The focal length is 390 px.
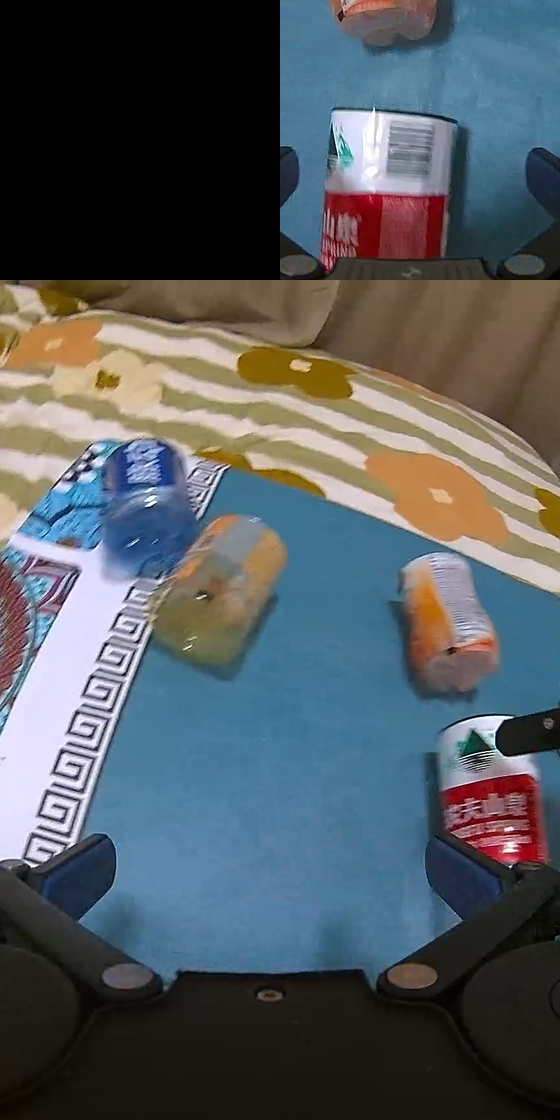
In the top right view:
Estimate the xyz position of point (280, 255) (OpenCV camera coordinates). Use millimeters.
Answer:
(-24, 22, 65)

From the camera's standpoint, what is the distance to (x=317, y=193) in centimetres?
23.7

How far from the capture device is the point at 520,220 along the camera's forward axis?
210mm

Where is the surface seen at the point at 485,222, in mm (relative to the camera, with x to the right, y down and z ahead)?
(37, 48, 215)

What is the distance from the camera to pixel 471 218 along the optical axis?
217 mm

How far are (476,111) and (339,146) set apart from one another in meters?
0.09

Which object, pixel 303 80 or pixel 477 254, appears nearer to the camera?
pixel 477 254

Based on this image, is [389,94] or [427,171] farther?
[389,94]

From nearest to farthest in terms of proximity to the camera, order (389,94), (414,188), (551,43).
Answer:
(414,188) < (551,43) < (389,94)

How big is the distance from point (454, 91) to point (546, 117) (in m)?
0.06

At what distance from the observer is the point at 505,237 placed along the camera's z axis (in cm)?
21.2

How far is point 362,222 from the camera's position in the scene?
163 millimetres

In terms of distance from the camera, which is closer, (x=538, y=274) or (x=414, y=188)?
(x=538, y=274)

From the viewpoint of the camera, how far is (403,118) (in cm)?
15.9

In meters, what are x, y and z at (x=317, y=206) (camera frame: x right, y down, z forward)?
(-0.063, 0.043, 0.237)

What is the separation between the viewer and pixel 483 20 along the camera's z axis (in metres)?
0.22

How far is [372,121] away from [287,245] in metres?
0.10

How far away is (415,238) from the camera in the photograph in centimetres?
16.6

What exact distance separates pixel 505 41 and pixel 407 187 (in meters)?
0.11

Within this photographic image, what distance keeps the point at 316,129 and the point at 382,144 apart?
0.311 ft

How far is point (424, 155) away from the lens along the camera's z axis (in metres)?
0.16

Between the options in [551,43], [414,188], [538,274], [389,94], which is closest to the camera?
[538,274]

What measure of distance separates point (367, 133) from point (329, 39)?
0.350 ft
